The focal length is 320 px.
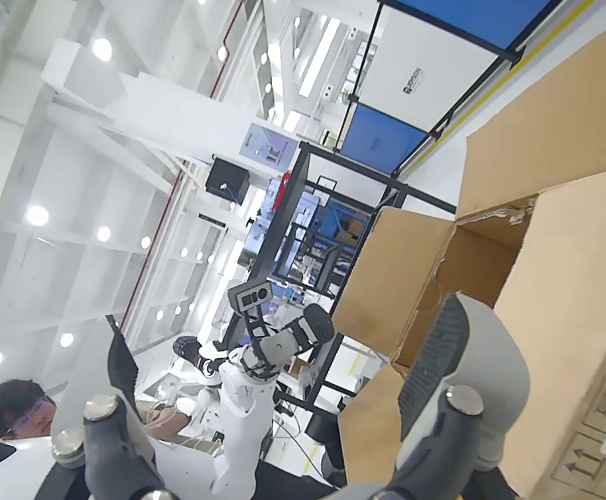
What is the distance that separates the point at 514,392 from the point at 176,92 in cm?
463.4

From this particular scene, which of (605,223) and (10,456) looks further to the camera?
(10,456)

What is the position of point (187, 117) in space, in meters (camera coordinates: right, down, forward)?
(-1.442, -1.599, 4.002)

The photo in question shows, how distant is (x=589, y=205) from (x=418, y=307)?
27.5cm

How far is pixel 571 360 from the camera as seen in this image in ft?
0.64

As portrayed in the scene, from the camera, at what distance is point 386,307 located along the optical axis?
0.50 m

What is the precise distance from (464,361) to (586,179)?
270 mm

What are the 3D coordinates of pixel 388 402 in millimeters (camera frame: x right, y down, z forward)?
(107, 196, 391)

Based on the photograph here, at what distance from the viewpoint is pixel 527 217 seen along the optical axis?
37.1 cm

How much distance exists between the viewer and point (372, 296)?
510mm

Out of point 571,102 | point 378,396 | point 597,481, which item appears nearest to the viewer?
point 597,481

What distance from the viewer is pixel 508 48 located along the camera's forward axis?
2.31 m

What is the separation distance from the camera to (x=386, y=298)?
0.50 m

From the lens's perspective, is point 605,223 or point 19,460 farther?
point 19,460

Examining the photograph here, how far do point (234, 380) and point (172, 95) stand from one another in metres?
4.29

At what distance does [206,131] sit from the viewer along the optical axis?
4.03 metres

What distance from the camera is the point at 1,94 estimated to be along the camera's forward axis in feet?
10.36

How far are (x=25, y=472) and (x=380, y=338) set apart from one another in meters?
0.50

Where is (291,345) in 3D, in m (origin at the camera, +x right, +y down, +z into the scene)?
(-0.018, 0.138, 0.437)

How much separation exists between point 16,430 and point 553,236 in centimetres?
150.5

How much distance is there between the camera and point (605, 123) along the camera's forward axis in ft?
0.80

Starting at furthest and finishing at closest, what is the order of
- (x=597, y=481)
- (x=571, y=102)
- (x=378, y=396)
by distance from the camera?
(x=378, y=396) > (x=571, y=102) > (x=597, y=481)
